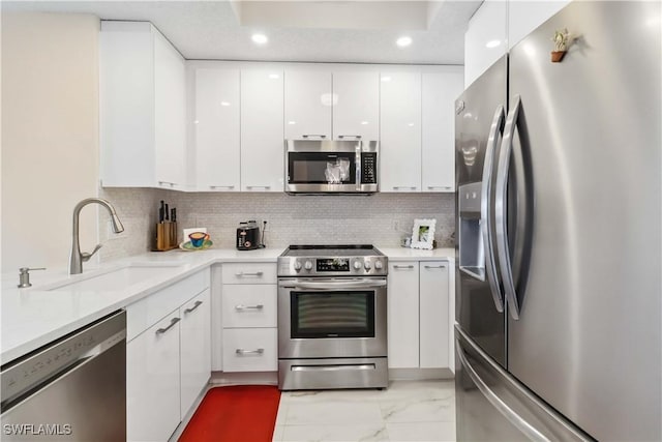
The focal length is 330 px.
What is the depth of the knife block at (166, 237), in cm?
270.1
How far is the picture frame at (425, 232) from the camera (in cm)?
284.2
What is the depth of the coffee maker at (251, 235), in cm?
278.3
